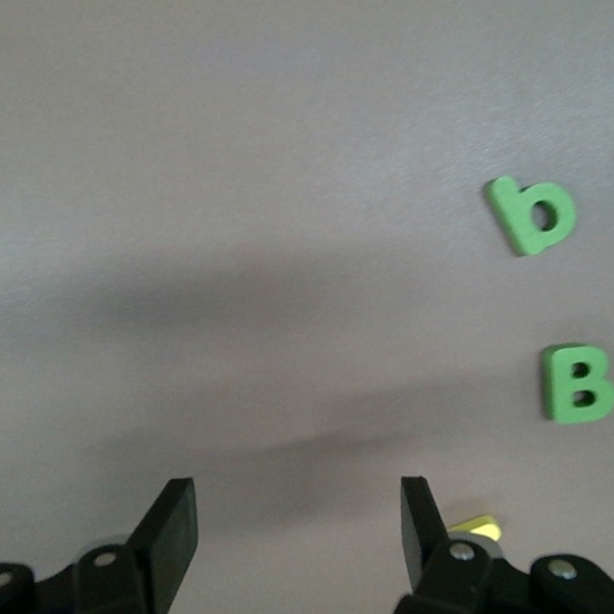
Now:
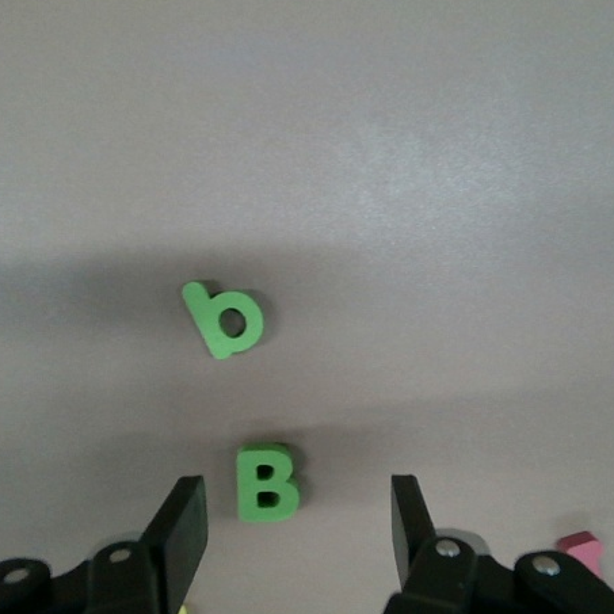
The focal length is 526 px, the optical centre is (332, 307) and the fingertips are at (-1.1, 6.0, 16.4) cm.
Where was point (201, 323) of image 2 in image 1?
[511, 219]
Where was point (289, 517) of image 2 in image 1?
[606, 415]
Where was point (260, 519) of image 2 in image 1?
[577, 419]
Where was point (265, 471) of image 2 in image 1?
[580, 369]
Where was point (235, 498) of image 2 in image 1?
[549, 399]
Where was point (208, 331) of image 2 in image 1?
[519, 227]
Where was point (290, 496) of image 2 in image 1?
[607, 393]
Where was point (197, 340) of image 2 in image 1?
[506, 240]
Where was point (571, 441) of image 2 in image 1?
out of view
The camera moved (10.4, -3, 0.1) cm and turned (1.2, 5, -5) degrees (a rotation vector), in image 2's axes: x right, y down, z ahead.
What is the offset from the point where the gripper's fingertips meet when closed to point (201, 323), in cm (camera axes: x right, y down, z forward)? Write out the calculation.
In image 1: (511, 219)
Lens distortion: small
Without the rotation = (511, 219) rotated by (-1.2, -5, 5) degrees = (467, 246)
Parallax in x = 467 − 201 = 266 px
Pixels from centre = 467 − 332 = 135 px
Depth = (focal length × move right − pixels from centre × move ahead) ÷ parallax = (526 × 10.4 − 135 × 0.1) ÷ 266 = (5470.4 − 13.5) ÷ 266 = 5456.9 ÷ 266 = 20.5 cm
Right of the camera = (x − centre x) × depth ÷ focal length = (201 − 332) × 20.5 ÷ 526 = -5.1 cm
Down from the camera = (y − centre y) × depth ÷ focal length = (323 − 307) × 20.5 ÷ 526 = 0.6 cm
Offset = (right, down, depth) − fingertips = (-5.1, 0.6, 20.5) − (-1.1, 6.0, 16.4) = (-4.0, -5.4, 4.1) cm
Between the fingers? no
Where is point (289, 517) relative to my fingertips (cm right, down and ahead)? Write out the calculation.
In image 1: (606, 415)
Lens distortion: small
Without the rotation = (606, 415) rotated by (-1.2, -5, 5) degrees = (541, 443)
Parallax in x = 541 − 289 = 252 px
Pixels from centre = 541 − 332 = 209 px
Depth = (focal length × move right − pixels from centre × move ahead) ÷ parallax = (526 × 10.4 − 209 × 0.1) ÷ 252 = (5470.4 − 20.9) ÷ 252 = 5449.5 ÷ 252 = 21.6 cm
Right of the camera = (x − centre x) × depth ÷ focal length = (289 − 332) × 21.6 ÷ 526 = -1.8 cm
Down from the camera = (y − centre y) × depth ÷ focal length = (517 − 307) × 21.6 ÷ 526 = 8.6 cm
Offset = (right, down, depth) − fingertips = (-1.8, 8.6, 21.6) − (-1.1, 6.0, 16.4) = (-0.7, 2.6, 5.2) cm
Between the fingers? no
